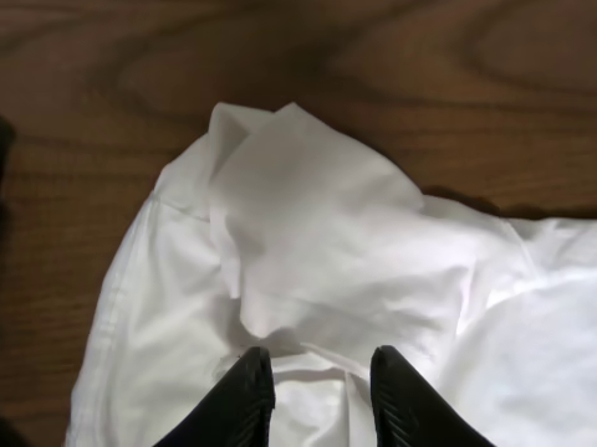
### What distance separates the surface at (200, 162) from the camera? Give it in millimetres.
About 220 mm

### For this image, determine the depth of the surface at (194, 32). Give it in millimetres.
About 226 mm

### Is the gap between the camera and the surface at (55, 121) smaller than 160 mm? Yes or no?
No

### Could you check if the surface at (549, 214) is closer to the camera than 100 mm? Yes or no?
No

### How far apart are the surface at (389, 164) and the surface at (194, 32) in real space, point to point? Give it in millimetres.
About 131 mm

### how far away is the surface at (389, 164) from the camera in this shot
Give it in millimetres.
About 224 mm

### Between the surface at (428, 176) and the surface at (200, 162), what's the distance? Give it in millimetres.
About 126 mm

